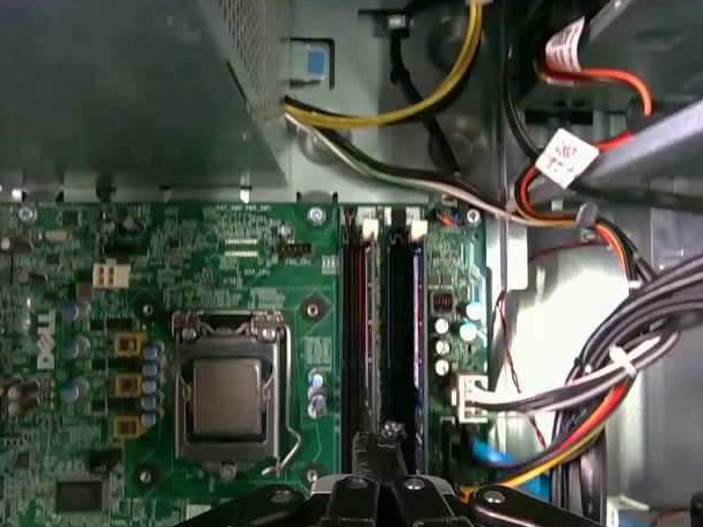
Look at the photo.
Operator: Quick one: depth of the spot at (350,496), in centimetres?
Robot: 9.5 cm.
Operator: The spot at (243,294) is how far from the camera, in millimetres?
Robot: 210 mm.
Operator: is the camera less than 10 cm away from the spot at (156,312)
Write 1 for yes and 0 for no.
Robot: 0
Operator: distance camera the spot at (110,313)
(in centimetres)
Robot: 20.7 cm.
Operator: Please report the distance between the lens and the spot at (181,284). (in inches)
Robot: 8.2 in.
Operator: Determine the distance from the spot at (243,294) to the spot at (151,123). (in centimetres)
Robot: 9.3 cm.
